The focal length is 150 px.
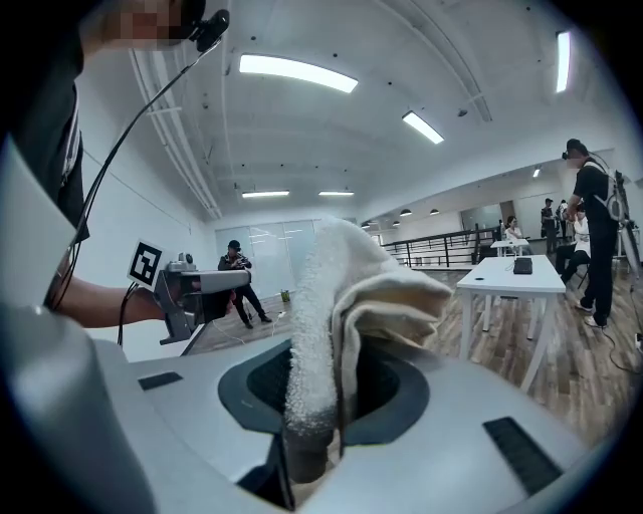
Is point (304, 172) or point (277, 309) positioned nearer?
point (277, 309)

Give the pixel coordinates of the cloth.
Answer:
[346,290]

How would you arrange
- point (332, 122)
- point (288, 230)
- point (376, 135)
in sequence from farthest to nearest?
point (288, 230) > point (376, 135) > point (332, 122)

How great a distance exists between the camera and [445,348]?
1082 millimetres

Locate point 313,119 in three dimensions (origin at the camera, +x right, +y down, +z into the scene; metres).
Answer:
(-0.202, -2.782, 2.408)

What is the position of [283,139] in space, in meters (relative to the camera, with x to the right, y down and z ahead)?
(-0.890, -2.661, 2.796)

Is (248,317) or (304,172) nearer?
(248,317)

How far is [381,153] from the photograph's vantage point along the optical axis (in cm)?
372.2

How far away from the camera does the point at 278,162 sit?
3.575 meters

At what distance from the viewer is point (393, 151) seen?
3593mm

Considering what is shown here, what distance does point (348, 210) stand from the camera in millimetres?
6106

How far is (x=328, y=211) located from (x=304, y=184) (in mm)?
1378

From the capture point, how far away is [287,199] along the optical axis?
4.966 meters

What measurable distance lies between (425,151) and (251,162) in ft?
15.398

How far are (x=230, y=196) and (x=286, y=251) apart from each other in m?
2.557

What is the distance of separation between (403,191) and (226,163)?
5047 millimetres

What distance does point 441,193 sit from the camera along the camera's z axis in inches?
129.17

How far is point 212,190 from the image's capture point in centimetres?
335.7
